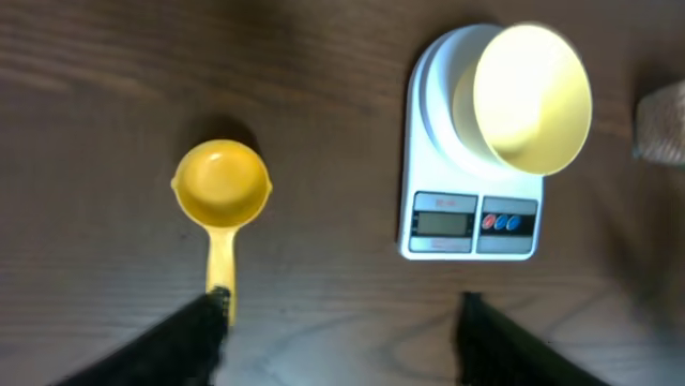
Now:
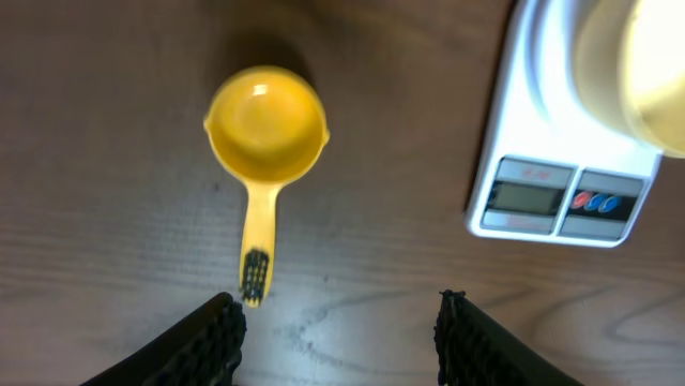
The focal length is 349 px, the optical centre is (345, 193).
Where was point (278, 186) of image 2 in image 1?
[234, 229]
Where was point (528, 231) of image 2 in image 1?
[450, 251]
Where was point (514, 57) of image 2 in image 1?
[412, 116]
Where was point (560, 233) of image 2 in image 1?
[478, 250]
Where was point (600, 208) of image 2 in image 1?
[507, 226]
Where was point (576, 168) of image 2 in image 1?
[478, 195]
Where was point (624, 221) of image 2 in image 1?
[530, 235]
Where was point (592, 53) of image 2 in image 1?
[461, 109]
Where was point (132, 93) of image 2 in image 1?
[112, 167]
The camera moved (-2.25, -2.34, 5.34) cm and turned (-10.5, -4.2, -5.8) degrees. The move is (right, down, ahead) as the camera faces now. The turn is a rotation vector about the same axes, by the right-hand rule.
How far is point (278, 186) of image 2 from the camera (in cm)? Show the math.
Match in image 1: (234, 229)
Lens distortion: small
Corrected for the turn = (234, 229) rotated by (10.5, 4.2, 5.8) degrees = (262, 155)
Disparity in y = 155 - 186 = -31 px
Pixels from centre = 155 - 193 = -38 px
Depth = (focal length * move down - pixels from centre * move ahead) / disparity = (349 * (-2.34) - (-38) * 5.34) / (-31) = (-816.66 - (-202.92)) / (-31) = -613.74 / (-31) = 19.8 cm
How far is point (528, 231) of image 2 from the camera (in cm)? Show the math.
Match in image 1: (450, 251)
Lens distortion: small
Corrected for the turn = (450, 251) rotated by (10.5, 4.2, 5.8) degrees = (473, 199)
Disparity in x = 473 - 528 = -55 px
Pixels from centre = 473 - 345 = 128 px
Depth = (focal length * move right - pixels from centre * move ahead) / disparity = (349 * (-2.25) - 128 * 5.34) / (-55) = (-785.25 - 683.52) / (-55) = -1468.77 / (-55) = 26.7 cm
